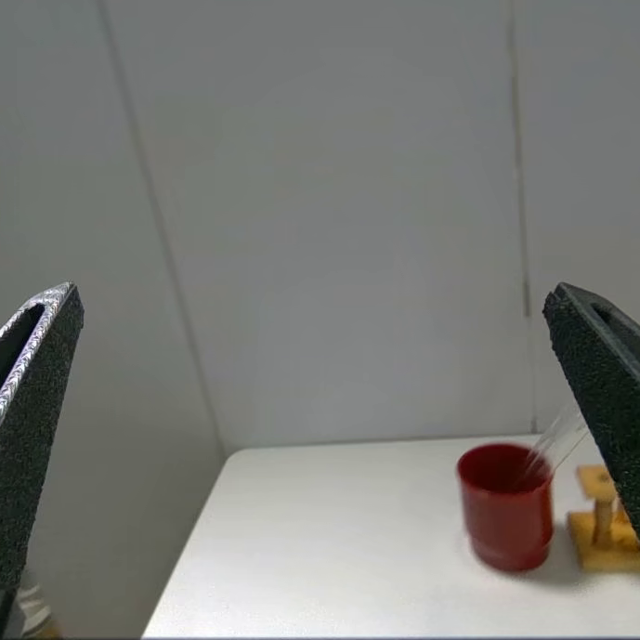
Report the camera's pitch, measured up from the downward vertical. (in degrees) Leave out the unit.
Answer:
68
